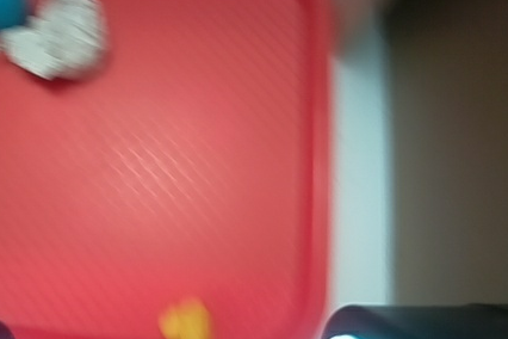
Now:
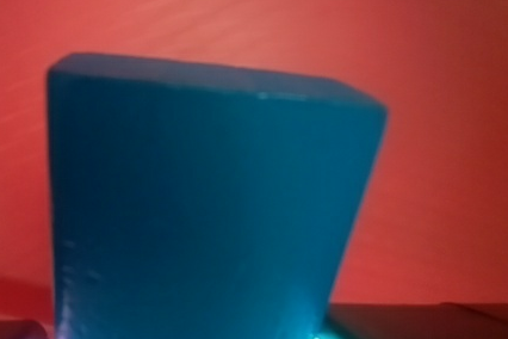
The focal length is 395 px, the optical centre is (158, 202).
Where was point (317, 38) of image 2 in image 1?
[32, 138]
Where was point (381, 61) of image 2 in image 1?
[72, 143]
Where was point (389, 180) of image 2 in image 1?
[93, 212]
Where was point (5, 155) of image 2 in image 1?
out of view
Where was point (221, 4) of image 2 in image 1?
out of view
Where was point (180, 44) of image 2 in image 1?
out of view
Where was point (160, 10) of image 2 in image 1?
out of view
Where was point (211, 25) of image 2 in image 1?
out of view
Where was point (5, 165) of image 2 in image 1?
out of view
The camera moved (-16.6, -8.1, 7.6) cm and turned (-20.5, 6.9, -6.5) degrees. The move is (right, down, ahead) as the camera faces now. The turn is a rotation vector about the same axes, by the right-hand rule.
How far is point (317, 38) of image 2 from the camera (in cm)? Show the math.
Match in image 1: (32, 138)
Lens distortion: small
Without the rotation = (32, 138) rotated by (20.5, -6.9, 6.5) degrees = (-28, -52)
Parallax in x = -28 − 317 = -345 px
Pixels from centre = -28 − 158 = -186 px
Depth = (focal length × move right − pixels from centre × move ahead) ÷ parallax = (395 × (-16.6) − (-186) × 7.6) ÷ (-345) = (-6557 − (-1413.6)) ÷ (-345) = -5143.4 ÷ (-345) = 14.9 cm
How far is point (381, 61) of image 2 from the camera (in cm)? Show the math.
Match in image 1: (72, 143)
Lens distortion: too large to triangulate
Depth ≈ 15.0 cm
